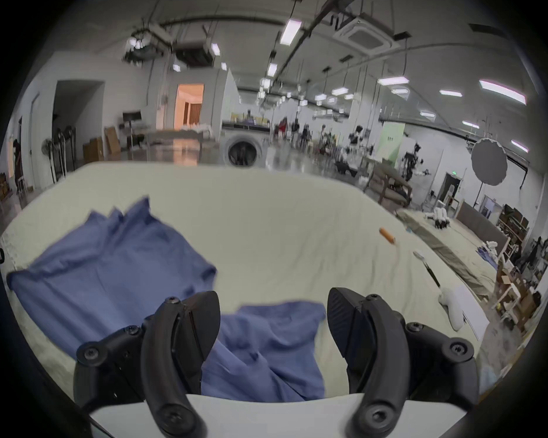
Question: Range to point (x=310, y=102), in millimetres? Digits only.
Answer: 6578

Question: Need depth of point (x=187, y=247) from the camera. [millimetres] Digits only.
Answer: 320

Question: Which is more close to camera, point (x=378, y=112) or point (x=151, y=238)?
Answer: point (x=151, y=238)

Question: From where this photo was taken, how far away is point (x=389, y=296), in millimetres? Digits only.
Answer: 287

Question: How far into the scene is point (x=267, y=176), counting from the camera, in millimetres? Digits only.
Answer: 864

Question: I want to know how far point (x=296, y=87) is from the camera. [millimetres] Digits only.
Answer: 6336

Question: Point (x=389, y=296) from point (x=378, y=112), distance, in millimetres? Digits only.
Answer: 8008

